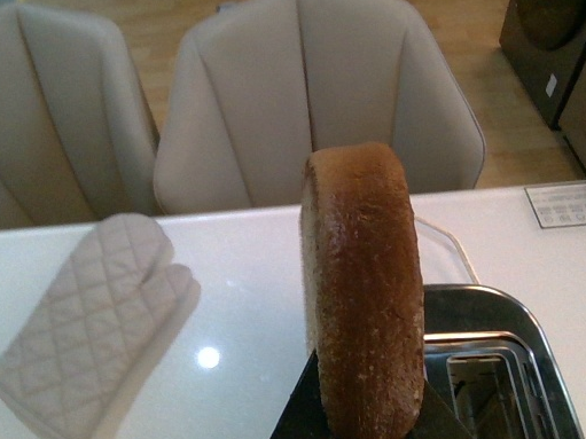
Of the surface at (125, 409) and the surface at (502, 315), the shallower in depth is the surface at (502, 315).
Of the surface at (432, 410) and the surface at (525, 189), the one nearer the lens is the surface at (432, 410).
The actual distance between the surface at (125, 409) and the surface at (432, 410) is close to 0.48 m.
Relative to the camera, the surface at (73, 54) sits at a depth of 0.72 m.
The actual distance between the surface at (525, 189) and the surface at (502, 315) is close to 0.37 m.
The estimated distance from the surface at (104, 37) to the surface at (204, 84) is 0.17 m.
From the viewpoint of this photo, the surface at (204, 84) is 0.67 m away.
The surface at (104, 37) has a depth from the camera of 0.70 m.
